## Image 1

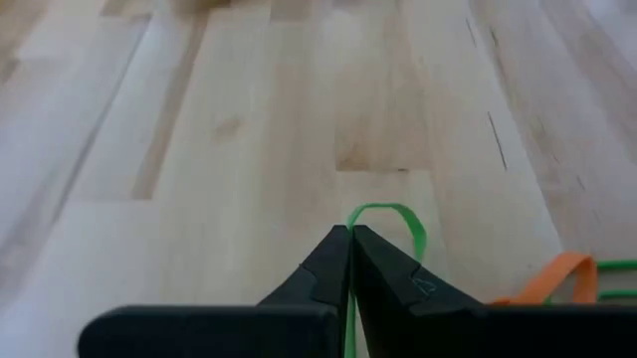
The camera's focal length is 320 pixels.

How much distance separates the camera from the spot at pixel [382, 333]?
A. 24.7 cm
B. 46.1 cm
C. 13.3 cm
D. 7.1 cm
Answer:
D
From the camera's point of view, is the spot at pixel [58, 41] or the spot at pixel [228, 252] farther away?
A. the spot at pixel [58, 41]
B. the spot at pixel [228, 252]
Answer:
A
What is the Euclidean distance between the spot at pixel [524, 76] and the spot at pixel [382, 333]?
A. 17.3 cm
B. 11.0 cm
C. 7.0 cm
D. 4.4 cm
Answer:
A
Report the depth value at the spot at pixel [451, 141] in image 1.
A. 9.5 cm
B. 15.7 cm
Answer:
B
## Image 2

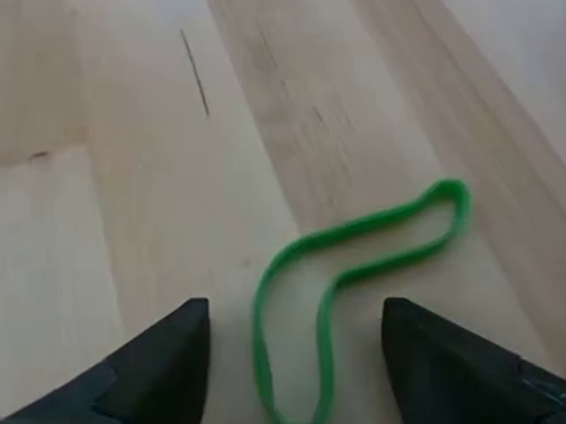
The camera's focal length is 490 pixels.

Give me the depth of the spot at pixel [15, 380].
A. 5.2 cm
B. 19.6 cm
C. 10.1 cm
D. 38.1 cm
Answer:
C
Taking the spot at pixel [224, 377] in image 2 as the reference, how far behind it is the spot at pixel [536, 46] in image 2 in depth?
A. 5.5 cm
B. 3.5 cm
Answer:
A
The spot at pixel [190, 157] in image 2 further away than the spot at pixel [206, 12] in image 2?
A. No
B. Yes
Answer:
A
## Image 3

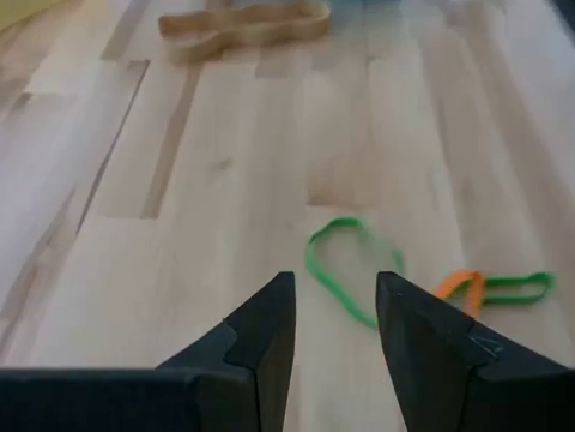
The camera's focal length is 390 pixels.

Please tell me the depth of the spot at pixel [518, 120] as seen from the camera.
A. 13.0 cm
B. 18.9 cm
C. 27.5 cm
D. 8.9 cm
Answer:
C
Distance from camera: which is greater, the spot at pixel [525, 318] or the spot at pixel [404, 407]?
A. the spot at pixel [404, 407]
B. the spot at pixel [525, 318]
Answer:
B
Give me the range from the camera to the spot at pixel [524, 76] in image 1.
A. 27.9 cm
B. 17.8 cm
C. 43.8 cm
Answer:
B
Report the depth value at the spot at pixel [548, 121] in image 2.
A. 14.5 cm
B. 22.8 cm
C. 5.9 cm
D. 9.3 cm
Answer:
A
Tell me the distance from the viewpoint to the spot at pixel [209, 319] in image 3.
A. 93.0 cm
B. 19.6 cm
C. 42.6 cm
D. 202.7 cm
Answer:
B
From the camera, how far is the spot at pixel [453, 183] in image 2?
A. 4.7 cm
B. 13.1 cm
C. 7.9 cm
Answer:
B
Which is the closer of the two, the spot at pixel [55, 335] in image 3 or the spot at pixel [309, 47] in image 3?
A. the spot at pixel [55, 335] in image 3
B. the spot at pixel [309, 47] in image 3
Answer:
A
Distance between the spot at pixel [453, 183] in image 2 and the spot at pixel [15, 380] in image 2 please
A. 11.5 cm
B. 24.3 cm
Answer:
A
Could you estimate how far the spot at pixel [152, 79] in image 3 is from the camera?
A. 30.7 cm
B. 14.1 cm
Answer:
A
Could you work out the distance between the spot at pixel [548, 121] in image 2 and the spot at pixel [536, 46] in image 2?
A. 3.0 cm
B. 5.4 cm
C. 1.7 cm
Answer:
A
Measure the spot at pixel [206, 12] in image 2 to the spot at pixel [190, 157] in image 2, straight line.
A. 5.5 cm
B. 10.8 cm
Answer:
A
